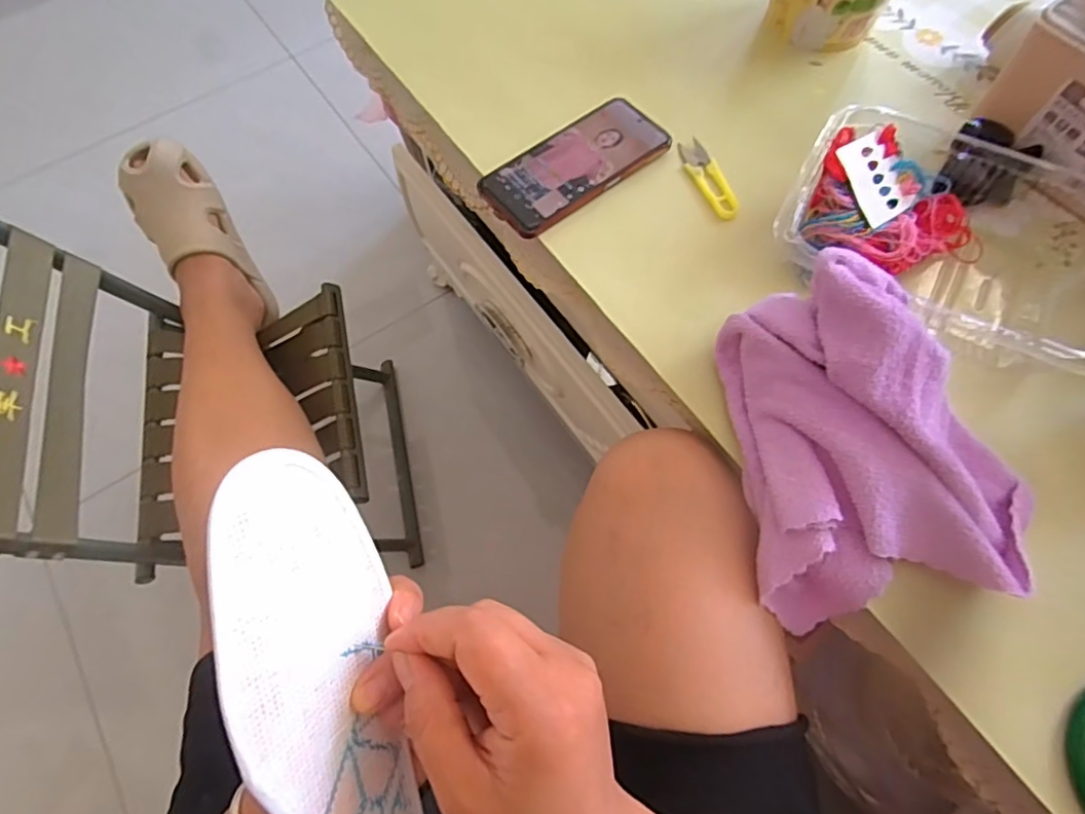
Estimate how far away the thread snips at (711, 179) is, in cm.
50.6
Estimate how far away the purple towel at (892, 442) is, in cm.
38.0
